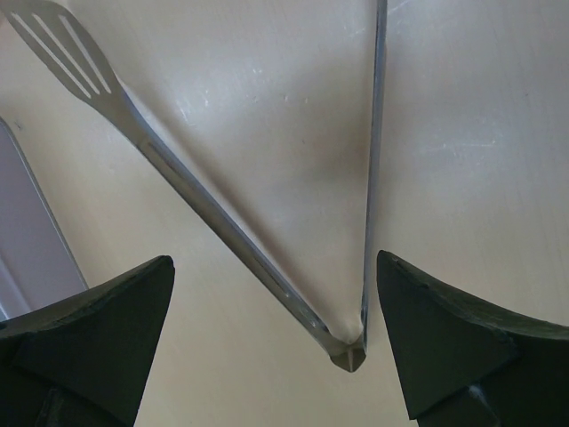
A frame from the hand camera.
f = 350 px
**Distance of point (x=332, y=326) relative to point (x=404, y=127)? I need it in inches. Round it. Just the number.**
5

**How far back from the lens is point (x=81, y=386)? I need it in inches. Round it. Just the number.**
3

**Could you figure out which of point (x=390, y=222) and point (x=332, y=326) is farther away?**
point (x=332, y=326)

